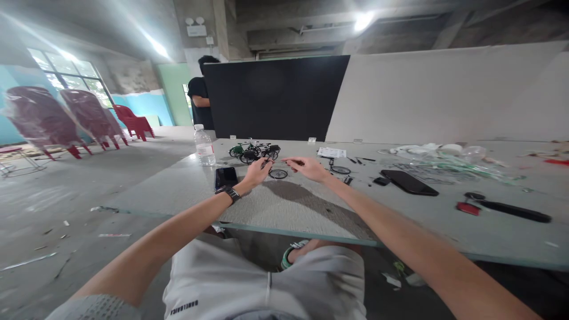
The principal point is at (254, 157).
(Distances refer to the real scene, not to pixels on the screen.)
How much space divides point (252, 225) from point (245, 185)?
4.71 inches

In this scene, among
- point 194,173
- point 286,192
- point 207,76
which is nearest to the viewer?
point 286,192

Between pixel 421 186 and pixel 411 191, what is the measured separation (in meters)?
0.057

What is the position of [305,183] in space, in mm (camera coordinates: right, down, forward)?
(170, 115, 456)

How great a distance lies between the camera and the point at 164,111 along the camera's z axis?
5.554 metres

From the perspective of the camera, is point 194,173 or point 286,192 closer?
point 286,192

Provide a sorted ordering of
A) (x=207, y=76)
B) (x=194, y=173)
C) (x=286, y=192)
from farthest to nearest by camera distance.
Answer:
(x=207, y=76), (x=194, y=173), (x=286, y=192)

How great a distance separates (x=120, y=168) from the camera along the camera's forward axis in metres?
2.006

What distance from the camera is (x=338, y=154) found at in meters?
0.706

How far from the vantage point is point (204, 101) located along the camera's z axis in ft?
3.917

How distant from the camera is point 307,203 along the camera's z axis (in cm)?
36.6

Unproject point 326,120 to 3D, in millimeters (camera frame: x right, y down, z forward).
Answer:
(462, -315, 877)

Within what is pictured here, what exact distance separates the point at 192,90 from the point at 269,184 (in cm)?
130.3

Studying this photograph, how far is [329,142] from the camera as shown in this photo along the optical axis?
0.936m

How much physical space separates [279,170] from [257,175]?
6.54 inches

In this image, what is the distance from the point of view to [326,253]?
0.439 meters

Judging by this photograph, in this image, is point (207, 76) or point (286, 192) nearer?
point (286, 192)

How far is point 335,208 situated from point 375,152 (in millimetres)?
651

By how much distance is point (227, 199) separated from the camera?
1.088 feet

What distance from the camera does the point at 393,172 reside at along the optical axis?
514 millimetres

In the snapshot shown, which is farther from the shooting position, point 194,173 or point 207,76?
point 207,76

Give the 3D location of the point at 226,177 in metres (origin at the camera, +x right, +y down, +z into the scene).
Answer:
(-0.157, 0.153, 0.791)

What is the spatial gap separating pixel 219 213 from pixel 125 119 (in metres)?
4.663
